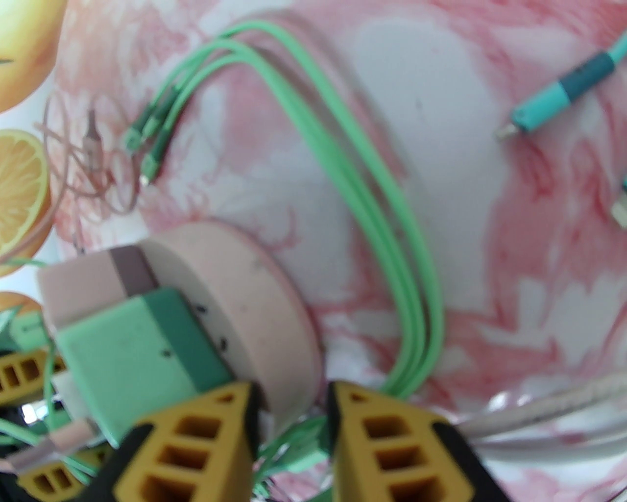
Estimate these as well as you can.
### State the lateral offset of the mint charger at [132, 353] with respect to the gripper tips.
5.0 centimetres left

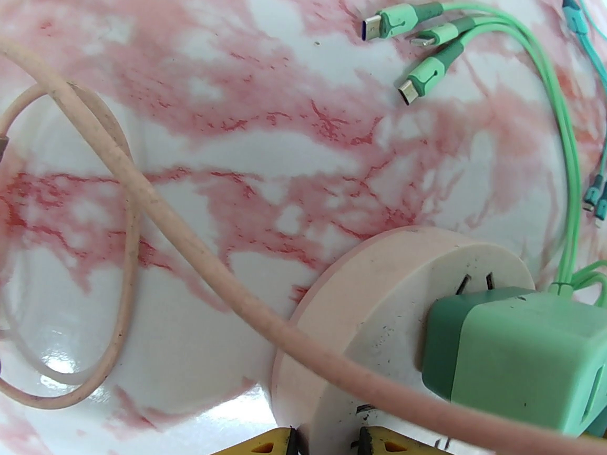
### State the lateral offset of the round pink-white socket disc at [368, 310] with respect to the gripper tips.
1.4 centimetres right

